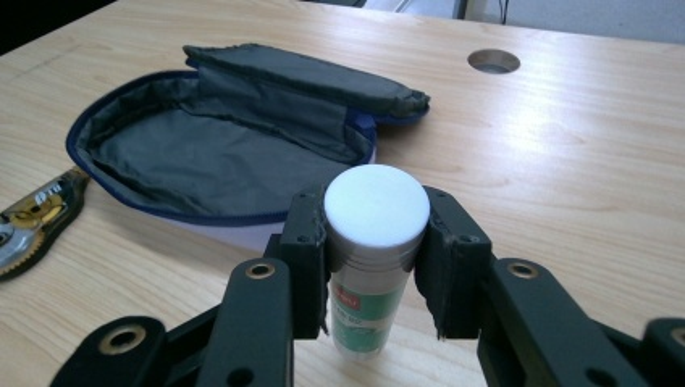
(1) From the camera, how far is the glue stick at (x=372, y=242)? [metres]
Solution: 0.081 metres.
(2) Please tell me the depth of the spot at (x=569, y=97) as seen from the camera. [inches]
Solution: 11.8 inches.
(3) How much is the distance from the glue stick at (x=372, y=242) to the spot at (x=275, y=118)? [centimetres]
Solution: 22.0 centimetres.
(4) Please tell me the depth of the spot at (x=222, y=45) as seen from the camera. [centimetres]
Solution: 40.8 centimetres.
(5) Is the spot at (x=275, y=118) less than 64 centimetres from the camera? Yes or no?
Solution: Yes.
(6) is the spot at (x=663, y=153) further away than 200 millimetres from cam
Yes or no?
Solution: Yes.
